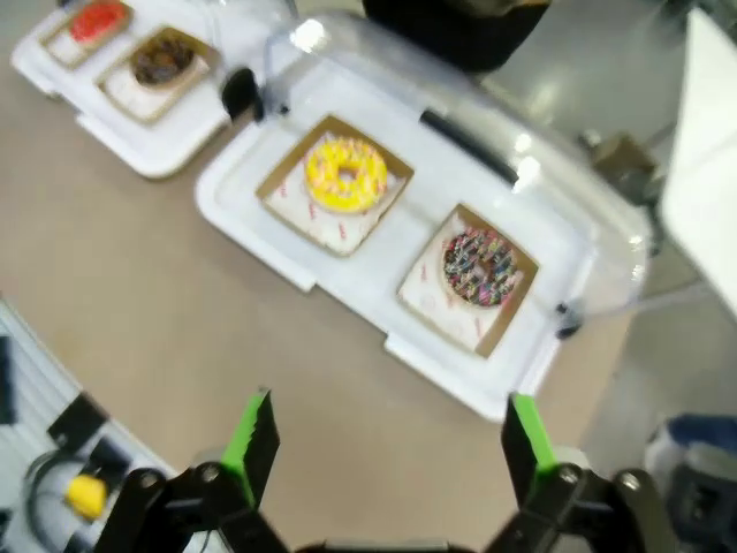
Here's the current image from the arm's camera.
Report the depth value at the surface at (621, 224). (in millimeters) Approximately 366 mm.
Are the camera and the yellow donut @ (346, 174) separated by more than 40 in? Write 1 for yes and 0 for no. 0
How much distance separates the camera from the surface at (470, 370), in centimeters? Approximately 47.2 cm.
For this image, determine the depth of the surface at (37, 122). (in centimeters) Approximately 44.2 cm.
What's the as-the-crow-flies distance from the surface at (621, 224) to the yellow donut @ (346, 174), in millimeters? Approximately 307 mm.
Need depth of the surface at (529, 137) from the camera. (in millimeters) Approximately 350 mm.
